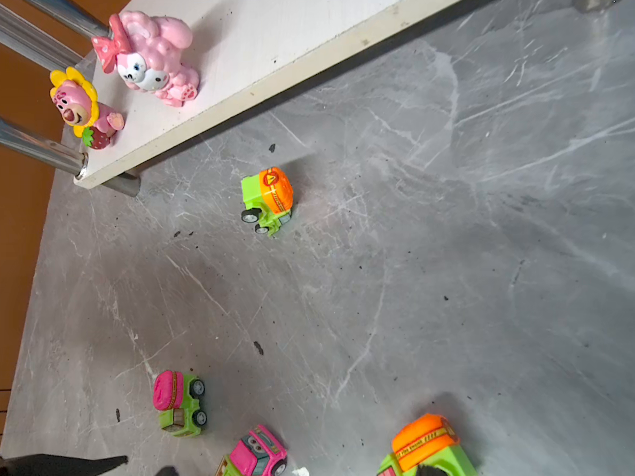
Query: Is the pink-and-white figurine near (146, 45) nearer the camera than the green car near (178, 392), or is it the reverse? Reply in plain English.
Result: That's the pink-and-white figurine.
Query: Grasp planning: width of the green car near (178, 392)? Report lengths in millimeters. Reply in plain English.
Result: Probably around 36 millimeters.
